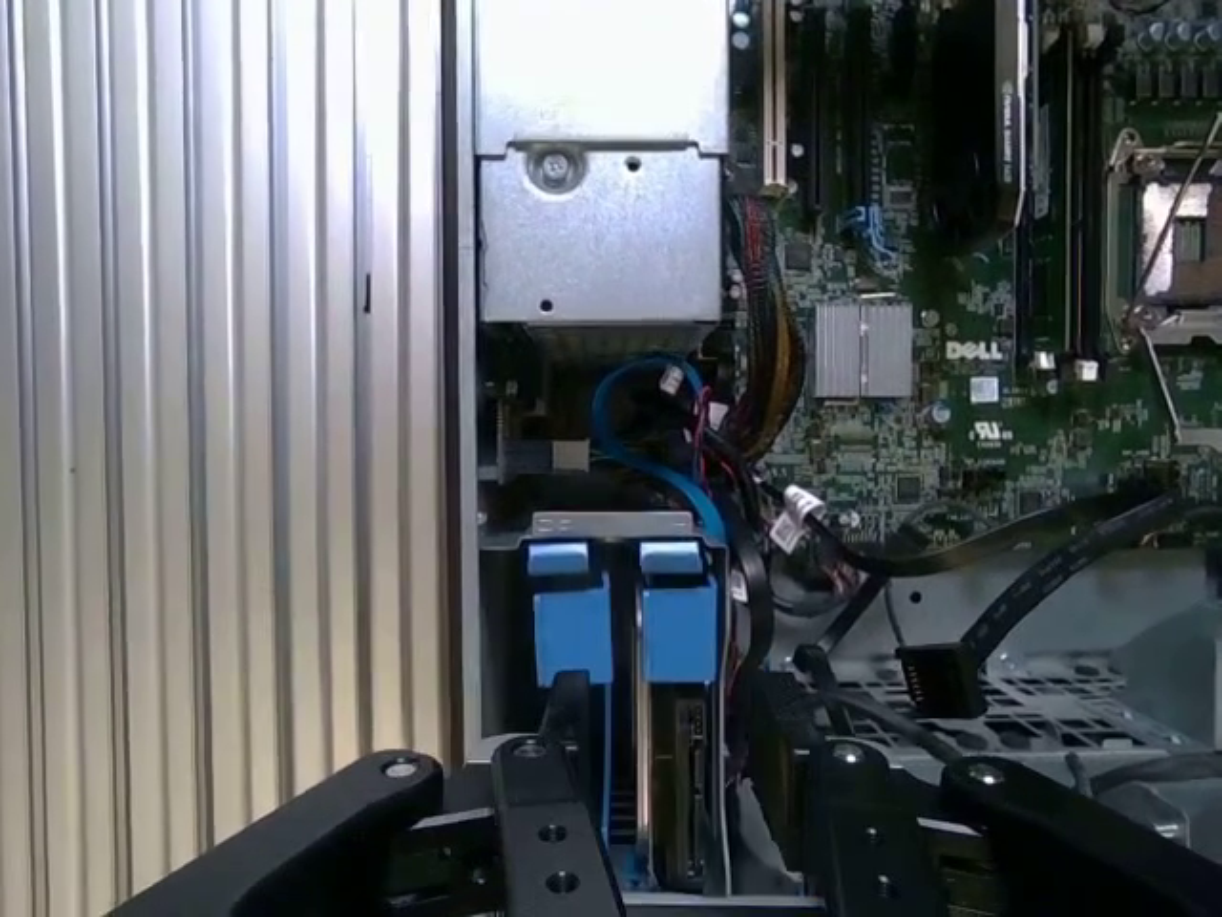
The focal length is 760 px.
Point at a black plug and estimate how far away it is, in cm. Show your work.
Location: (936, 679)
Endpoints: (938, 645), (944, 717)
Size in the image = sqrt((944 - 938)^2 + (717 - 645)^2) = 72 px
Physical size: about 1.5 cm
Distance = focal length * physical size / size in the image = 760 * 1.5 / 72 = 15.8 cm
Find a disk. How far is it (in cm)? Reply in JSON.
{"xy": [682, 755], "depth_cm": 21.4}
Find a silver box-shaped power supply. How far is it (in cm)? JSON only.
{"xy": [602, 230], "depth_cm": 19.4}
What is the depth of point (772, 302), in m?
0.264
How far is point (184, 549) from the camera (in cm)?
35.4
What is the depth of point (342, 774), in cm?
10.3
